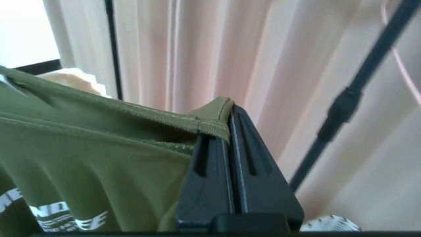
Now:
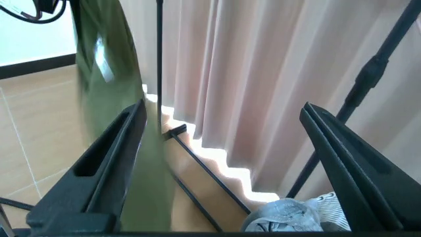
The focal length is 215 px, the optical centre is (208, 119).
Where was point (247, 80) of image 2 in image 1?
[213, 96]
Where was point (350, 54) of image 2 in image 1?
[320, 71]
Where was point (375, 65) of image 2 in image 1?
[349, 98]
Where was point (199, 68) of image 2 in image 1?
[162, 82]
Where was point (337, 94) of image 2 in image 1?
[308, 112]
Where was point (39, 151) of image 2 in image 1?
out of view
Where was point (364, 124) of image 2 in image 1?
[337, 142]
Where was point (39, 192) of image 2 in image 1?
out of view
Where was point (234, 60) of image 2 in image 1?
[198, 74]
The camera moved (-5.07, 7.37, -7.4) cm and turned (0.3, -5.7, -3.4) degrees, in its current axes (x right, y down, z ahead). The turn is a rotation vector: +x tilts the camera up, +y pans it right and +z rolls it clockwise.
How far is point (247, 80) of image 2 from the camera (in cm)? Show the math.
Match in image 1: (213, 96)
Lens distortion: small
Without the rotation = (213, 96) rotated by (-0.3, 5.7, 3.4) degrees = (236, 98)
Shift in y = 98 - 80 = 18 px
Pixels from centre = 98 - 119 = -21 px
Depth = (focal length × move down - pixels from centre × move ahead) / shift = (215 × 7.37 - (-21) × (-7.4)) / 18 = (1584.55 - 155.4) / 18 = 1429.15 / 18 = 79.4 cm
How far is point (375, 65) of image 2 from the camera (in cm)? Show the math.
Match in image 1: (349, 98)
Lens distortion: small
Without the rotation = (349, 98) rotated by (-0.3, 5.7, 3.4) degrees = (383, 107)
Shift in y = 107 - 65 = 42 px
Pixels from centre = 107 - 119 = -12 px
Depth = (focal length × move down - pixels from centre × move ahead) / shift = (215 × 7.37 - (-12) × (-7.4)) / 42 = (1584.55 - 88.8) / 42 = 1495.75 / 42 = 35.6 cm
